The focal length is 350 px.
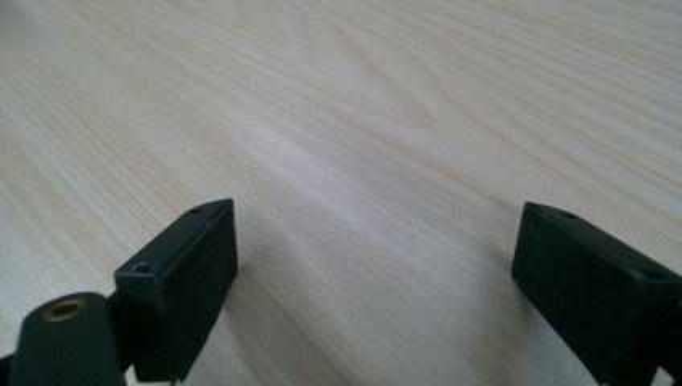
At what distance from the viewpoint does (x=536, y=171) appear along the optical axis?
12.1 cm

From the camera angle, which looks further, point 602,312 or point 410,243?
point 410,243

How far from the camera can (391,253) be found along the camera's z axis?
0.107 m

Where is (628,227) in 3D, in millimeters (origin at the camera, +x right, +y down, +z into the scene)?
(92, 11, 111)

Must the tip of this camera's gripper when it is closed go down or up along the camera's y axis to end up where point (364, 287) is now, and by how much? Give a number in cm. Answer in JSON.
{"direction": "down", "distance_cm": 1.9}

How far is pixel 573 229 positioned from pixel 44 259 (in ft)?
0.474

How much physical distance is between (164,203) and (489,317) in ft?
0.349

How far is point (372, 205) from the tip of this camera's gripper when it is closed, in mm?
5

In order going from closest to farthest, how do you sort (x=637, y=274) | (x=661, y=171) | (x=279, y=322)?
(x=637, y=274), (x=279, y=322), (x=661, y=171)

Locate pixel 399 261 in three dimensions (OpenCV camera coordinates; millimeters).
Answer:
(18, 20, 106)

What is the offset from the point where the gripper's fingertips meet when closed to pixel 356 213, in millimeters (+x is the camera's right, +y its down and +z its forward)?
(-4, -2, 1)

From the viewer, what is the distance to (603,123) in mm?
130

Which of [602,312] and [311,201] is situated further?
[311,201]

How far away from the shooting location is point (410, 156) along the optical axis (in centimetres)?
12.4

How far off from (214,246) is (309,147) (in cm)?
5.8

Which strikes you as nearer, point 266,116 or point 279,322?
point 279,322

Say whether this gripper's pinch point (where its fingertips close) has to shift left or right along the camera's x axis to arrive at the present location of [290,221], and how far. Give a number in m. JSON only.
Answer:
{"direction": "left", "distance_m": 0.025}

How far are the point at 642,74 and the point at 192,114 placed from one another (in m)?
0.181

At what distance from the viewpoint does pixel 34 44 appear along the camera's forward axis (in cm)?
15.1

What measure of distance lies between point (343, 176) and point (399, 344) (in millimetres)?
56

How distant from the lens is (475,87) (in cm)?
13.9

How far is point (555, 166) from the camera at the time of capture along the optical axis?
0.122 m

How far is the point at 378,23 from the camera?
15.7 centimetres

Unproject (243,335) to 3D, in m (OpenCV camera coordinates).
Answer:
(-0.026, 0.039, 0.096)

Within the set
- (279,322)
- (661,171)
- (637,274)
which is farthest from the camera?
(661,171)

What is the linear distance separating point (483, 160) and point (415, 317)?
6.1cm

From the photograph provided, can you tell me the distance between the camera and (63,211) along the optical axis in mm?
114
